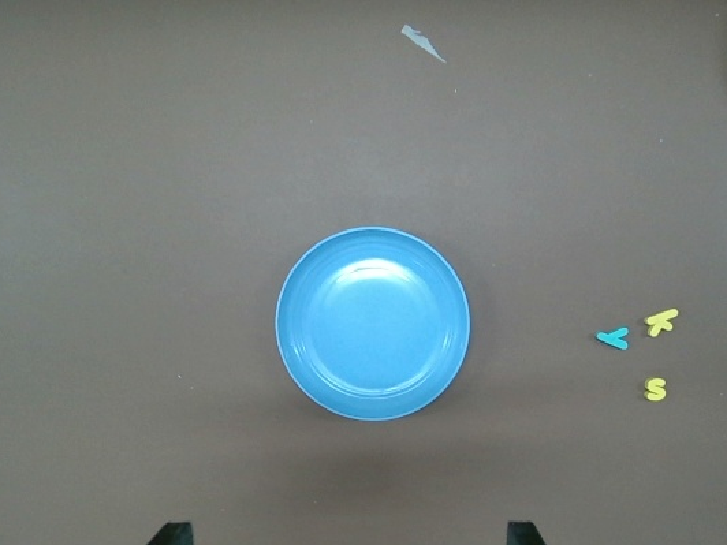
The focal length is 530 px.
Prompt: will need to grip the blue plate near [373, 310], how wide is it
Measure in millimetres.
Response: 196

